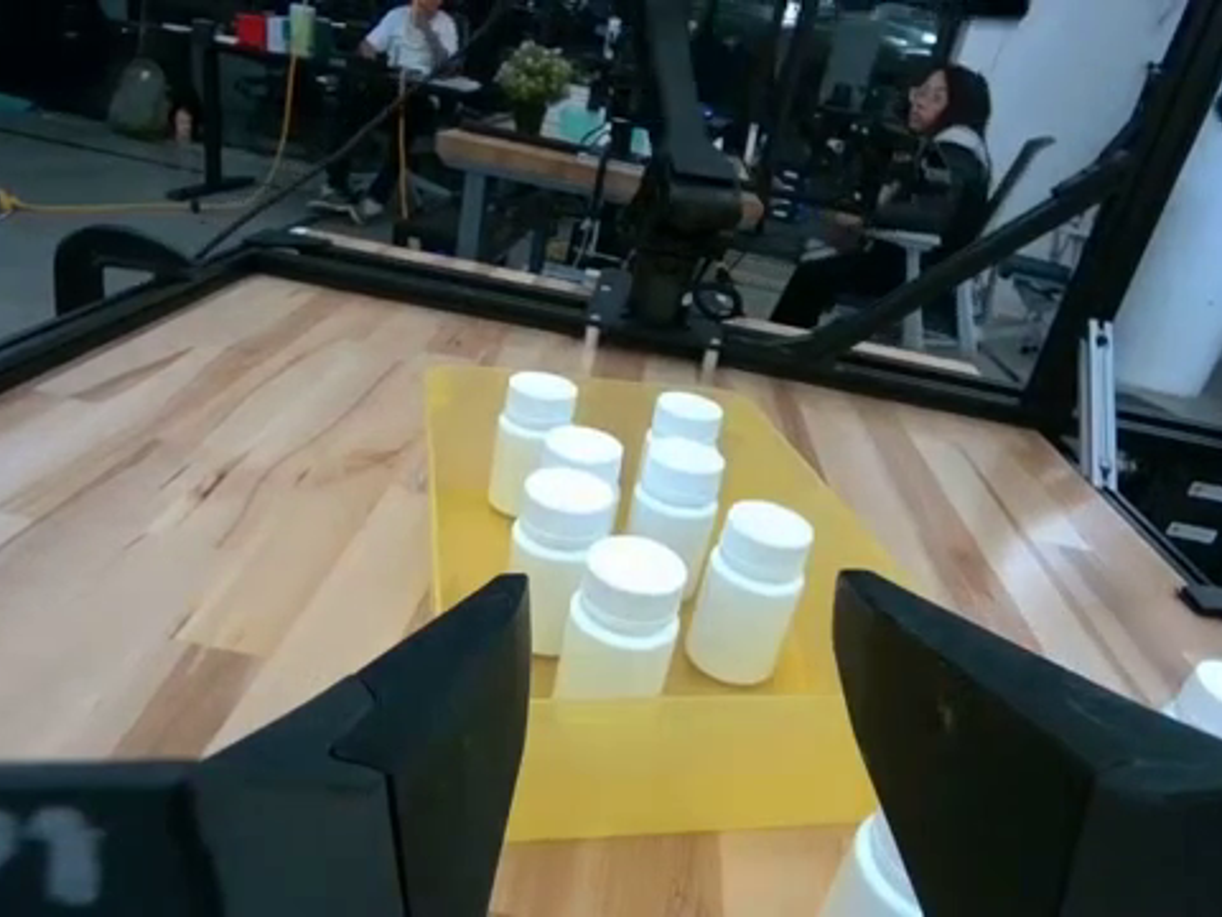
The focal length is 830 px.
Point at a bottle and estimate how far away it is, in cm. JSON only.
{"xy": [754, 564], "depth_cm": 32.5}
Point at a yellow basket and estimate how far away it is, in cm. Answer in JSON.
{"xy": [709, 760], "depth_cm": 25.7}
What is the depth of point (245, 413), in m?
0.491
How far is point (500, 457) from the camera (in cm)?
42.5
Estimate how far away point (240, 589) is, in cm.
34.7
